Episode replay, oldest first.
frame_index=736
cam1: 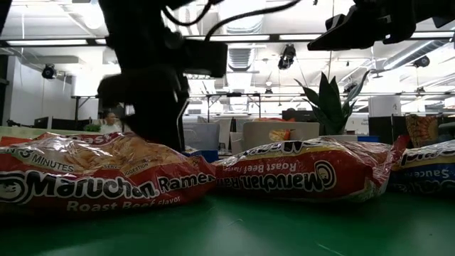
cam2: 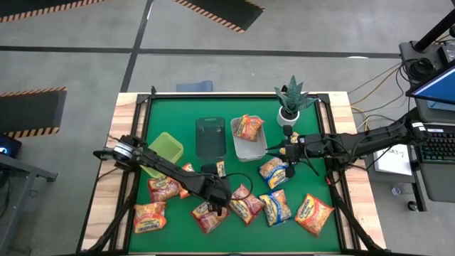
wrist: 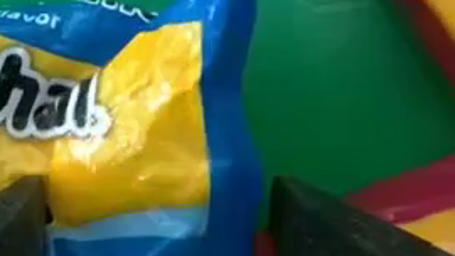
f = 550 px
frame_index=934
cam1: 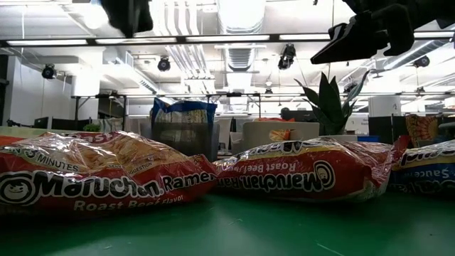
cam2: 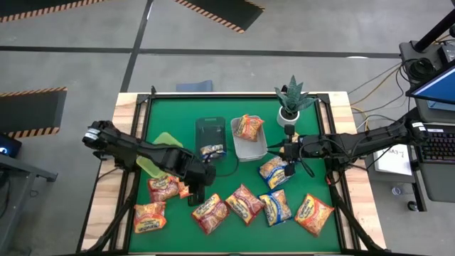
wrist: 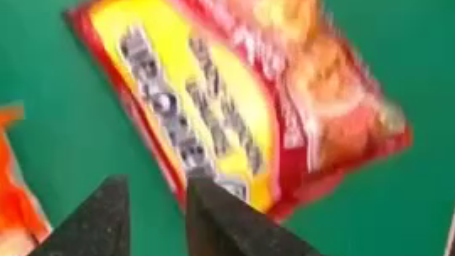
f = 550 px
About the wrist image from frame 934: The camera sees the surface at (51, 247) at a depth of 7.2cm.
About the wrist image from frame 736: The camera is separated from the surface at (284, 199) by 10.4cm.
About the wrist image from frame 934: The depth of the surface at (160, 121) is 23.9cm.
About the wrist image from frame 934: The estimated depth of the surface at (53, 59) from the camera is 24.5cm.
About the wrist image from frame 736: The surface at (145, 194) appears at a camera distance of 8.9cm.
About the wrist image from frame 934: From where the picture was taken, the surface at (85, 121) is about 25.5cm away.
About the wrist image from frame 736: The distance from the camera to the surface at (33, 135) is 9.5cm.
